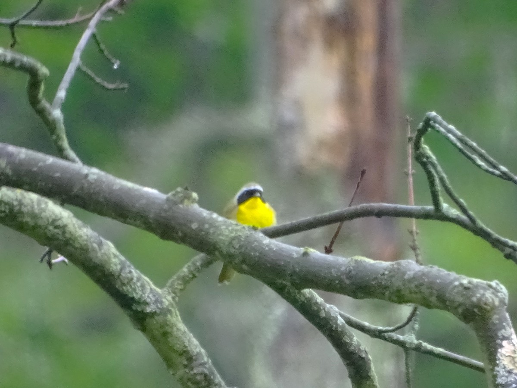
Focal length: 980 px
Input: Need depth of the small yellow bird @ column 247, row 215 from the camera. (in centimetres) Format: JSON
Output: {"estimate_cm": 98.1}
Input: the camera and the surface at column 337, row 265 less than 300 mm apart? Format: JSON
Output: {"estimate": false}
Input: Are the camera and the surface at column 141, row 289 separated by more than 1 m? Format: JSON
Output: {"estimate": false}
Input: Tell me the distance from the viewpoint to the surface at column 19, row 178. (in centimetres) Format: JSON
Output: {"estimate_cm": 56.7}
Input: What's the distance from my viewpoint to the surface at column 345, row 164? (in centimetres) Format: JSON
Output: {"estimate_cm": 103.1}
